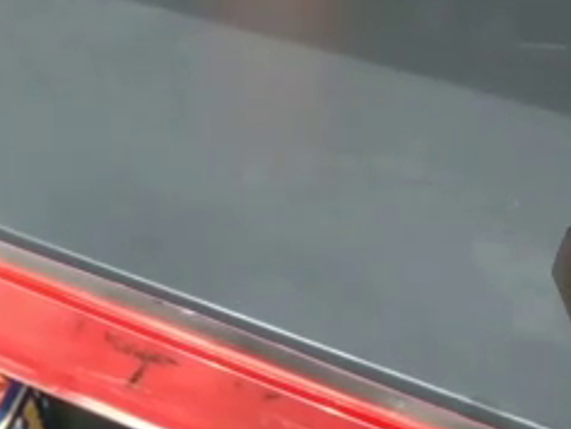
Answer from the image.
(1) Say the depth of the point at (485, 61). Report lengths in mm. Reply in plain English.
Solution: The point at (485, 61) is at a depth of 350 mm.
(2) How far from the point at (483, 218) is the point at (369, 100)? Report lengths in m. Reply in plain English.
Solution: Between the point at (369, 100) and the point at (483, 218), the distance is 0.070 m.
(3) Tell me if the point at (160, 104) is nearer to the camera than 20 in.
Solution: yes
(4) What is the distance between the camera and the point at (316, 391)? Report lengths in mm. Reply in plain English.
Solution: The point at (316, 391) sits 240 mm from the camera.
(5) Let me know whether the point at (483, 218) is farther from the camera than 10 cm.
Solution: yes
